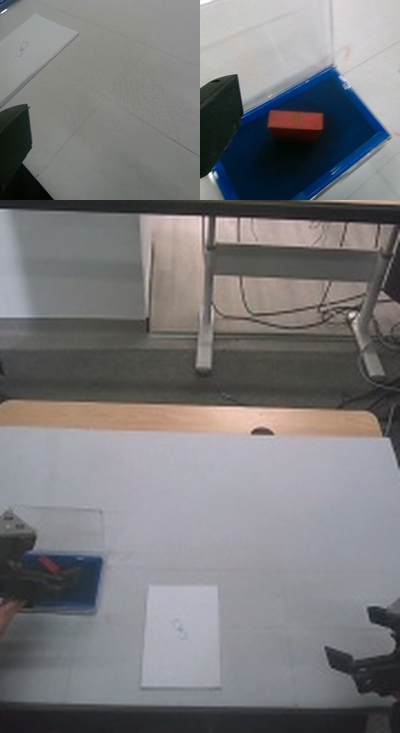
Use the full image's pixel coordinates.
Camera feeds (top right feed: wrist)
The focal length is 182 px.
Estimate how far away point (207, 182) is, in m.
0.14
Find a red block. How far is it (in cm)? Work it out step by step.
Location: (296, 125)
Edges: (267, 125), (322, 128)
Apparent span = √((322 - 267)² + (128 - 125)²) = 55 px
True span ≈ 3.4 cm
Distance = focal length × true span / apparent span = 182 × 3.4 / 55 = 11.3 cm
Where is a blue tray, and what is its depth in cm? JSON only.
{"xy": [351, 160], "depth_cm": 14.1}
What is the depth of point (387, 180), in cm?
15.2
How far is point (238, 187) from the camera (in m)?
0.13
